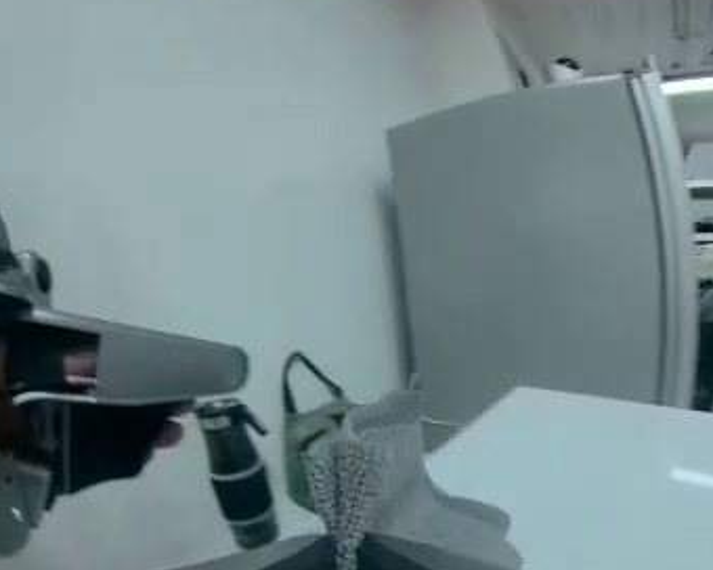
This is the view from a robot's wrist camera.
The image puts pixel (502, 229) at a depth of 0.70 m.
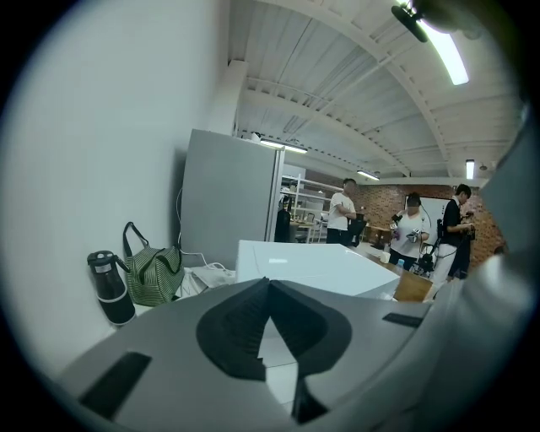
The image puts pixel (215, 272) at a depth of 0.62 m.
